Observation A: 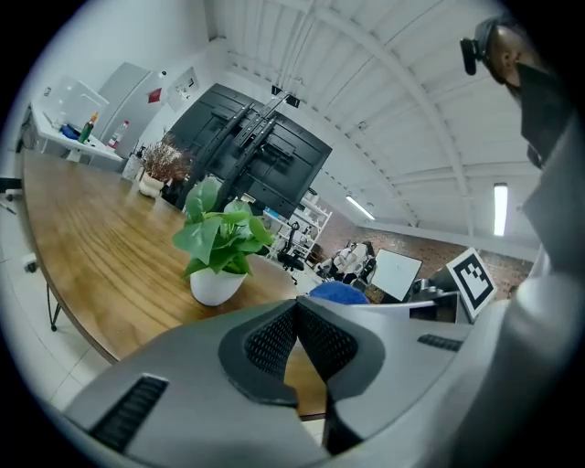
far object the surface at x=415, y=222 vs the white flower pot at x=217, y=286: the surface at x=415, y=222
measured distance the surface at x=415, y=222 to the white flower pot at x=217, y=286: 4.4 m
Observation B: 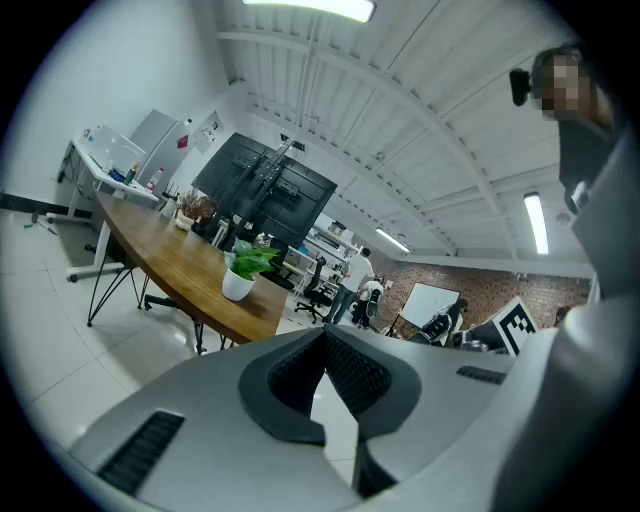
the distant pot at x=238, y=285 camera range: 0.4 m
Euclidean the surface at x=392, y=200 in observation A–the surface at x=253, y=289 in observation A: 3.9 m
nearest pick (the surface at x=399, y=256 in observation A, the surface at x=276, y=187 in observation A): the surface at x=276, y=187 in observation A
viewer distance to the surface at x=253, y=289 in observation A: 0.4 m
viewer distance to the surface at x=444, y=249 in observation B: 3.3 m
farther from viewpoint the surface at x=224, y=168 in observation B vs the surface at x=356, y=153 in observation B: the surface at x=356, y=153 in observation B
